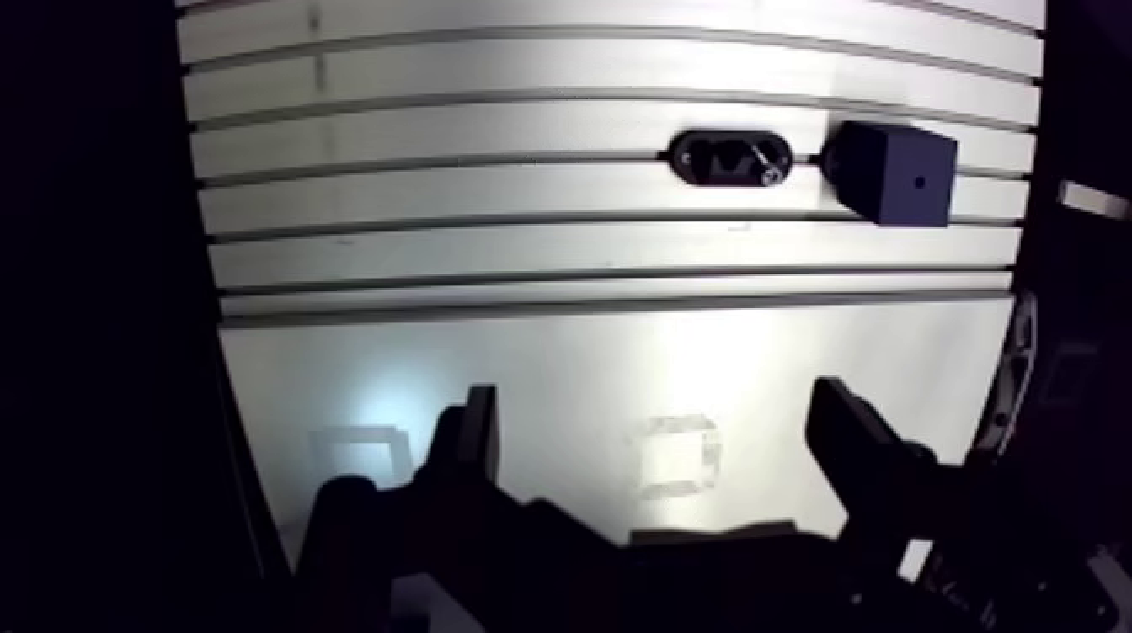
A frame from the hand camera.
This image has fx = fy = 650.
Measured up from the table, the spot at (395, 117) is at 0 centimeters.
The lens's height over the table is 51 centimeters.
